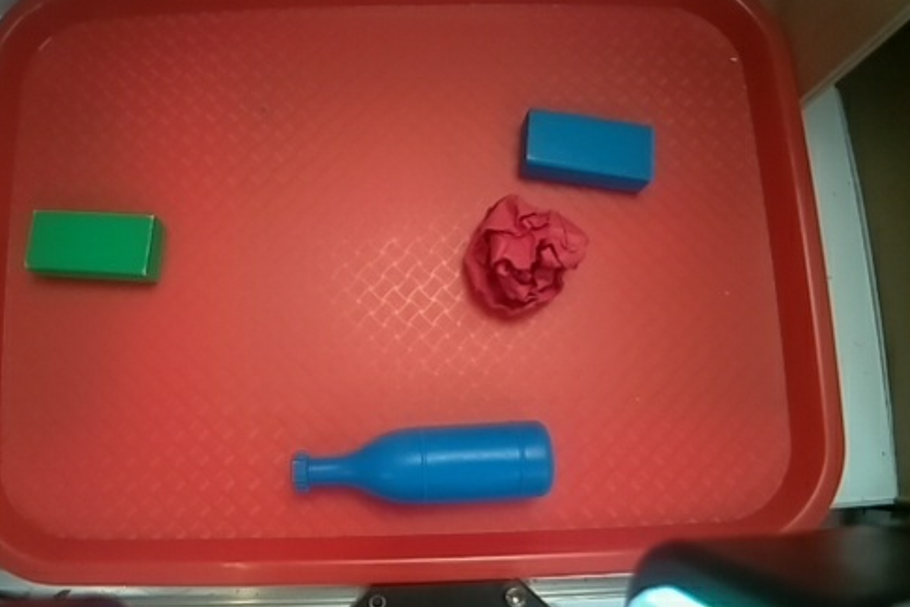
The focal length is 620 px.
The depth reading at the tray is 27 cm.
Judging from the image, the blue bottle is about 11 cm long.
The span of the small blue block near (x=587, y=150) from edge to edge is 3 cm.
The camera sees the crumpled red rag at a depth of 26 cm.
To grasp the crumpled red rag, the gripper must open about 5 cm.
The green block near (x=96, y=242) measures 3 cm across.
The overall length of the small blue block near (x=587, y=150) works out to 6 cm.
